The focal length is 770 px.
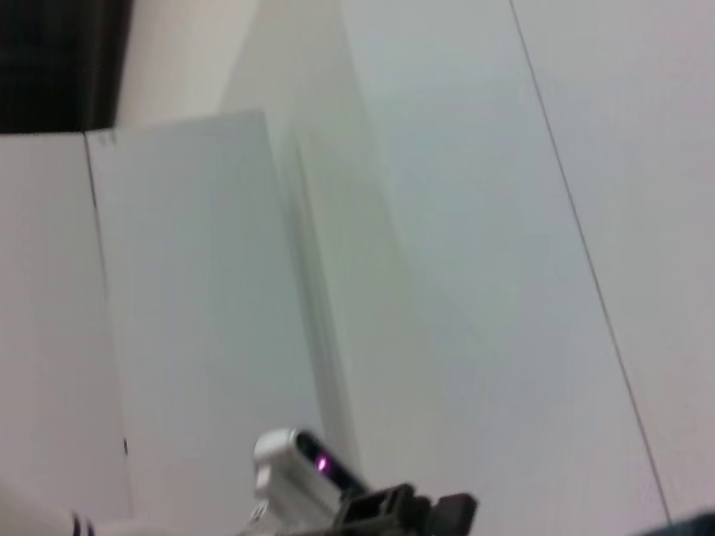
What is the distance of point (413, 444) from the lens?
43.00 inches

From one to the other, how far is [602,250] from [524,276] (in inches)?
4.91

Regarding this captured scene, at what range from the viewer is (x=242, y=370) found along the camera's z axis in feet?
4.49

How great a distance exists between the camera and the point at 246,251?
1.42 metres

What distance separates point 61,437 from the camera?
1.31 meters

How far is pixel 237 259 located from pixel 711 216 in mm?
947

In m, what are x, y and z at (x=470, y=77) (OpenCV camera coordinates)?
(0.130, -0.219, 0.881)

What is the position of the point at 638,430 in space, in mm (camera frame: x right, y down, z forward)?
(253, 146, 698)

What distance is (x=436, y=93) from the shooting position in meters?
0.95

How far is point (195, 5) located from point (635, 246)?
1570 millimetres

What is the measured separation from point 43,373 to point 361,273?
582mm

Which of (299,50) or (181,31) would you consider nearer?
(299,50)

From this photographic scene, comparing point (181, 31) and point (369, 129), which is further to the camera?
point (181, 31)

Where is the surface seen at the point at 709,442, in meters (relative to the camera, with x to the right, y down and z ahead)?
(0.286, 0.142, 0.630)

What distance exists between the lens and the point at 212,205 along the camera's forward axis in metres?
1.43

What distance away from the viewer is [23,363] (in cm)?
132.5

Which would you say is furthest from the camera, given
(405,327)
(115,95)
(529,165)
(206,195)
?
(115,95)

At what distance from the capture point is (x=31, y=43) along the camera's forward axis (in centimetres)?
360.2

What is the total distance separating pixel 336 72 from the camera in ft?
4.00

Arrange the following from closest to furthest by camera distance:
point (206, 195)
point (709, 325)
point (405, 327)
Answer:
point (709, 325) < point (405, 327) < point (206, 195)

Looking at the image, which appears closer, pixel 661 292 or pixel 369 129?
pixel 661 292

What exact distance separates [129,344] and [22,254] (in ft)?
0.80

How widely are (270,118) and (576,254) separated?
91.8 centimetres
